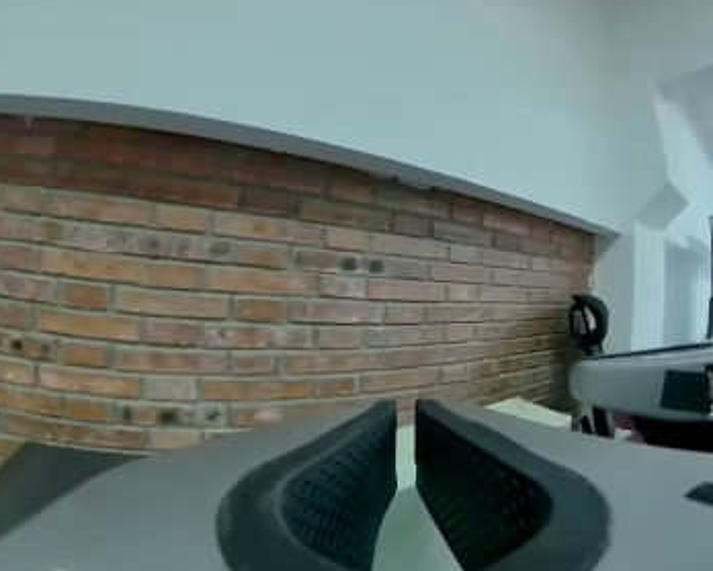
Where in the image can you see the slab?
(535, 410)

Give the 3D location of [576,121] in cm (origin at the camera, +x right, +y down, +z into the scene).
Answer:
(80.1, -59.7, 85.8)

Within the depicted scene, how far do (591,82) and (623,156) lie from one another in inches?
14.19

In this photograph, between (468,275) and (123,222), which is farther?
(468,275)

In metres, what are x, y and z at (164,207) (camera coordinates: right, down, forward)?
(-0.397, -0.149, 0.585)

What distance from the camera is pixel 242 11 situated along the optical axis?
0.475 metres

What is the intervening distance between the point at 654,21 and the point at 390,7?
1.540 m

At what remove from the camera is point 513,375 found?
0.957 m

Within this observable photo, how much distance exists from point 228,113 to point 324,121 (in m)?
0.182

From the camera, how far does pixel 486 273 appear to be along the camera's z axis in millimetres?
895

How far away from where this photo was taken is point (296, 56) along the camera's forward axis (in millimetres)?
523

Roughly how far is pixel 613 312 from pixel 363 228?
3.729 feet

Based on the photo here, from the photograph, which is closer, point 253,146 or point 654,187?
point 253,146

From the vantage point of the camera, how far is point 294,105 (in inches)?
21.04

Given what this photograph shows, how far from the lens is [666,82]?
80.2cm

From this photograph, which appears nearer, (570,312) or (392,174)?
(392,174)

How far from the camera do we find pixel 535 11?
2.585ft

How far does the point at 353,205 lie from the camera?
2.402 feet
